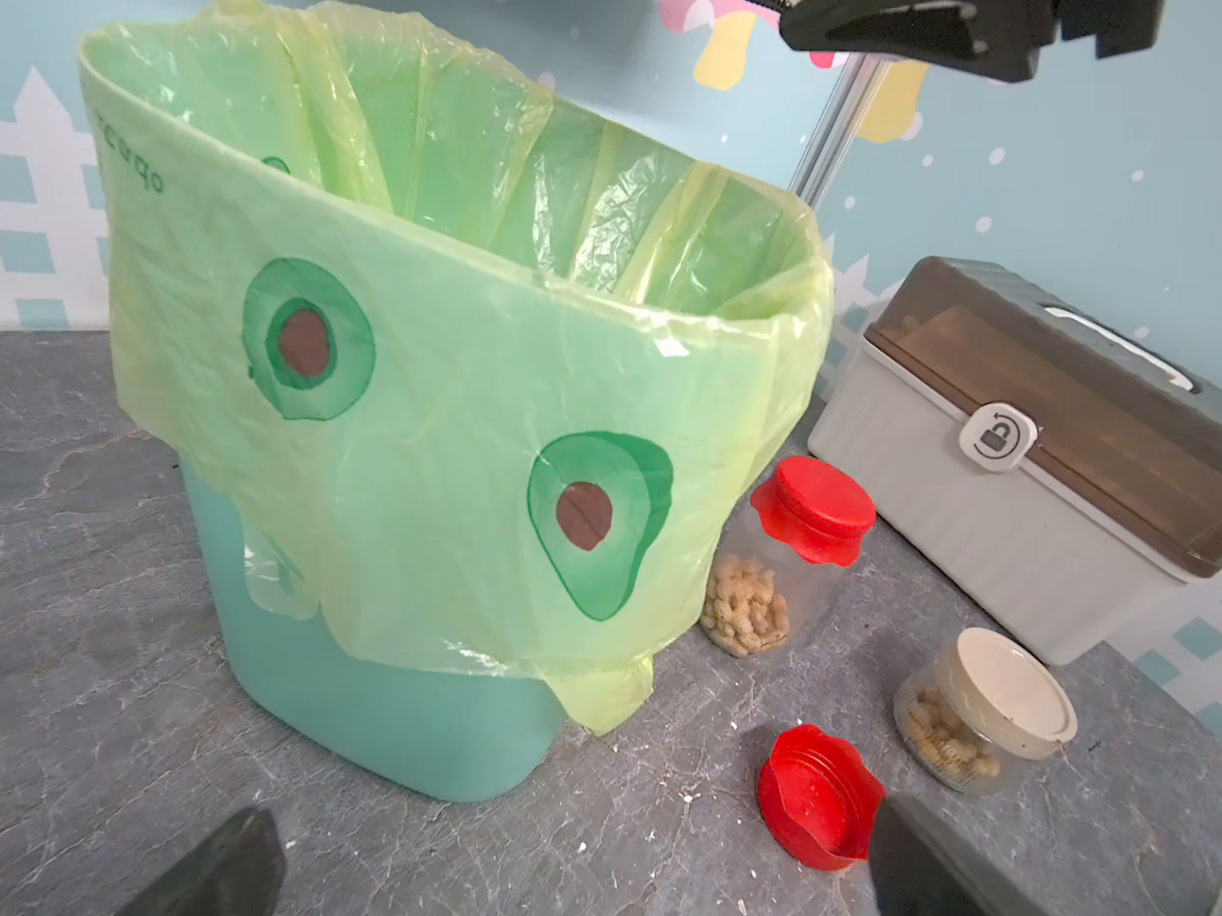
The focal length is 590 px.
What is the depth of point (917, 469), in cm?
58.1
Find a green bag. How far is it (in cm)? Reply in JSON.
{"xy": [469, 327], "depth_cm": 12.5}
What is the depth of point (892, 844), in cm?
9.0
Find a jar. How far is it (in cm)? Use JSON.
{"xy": [791, 536], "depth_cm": 35.6}
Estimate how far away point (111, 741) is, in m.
0.275
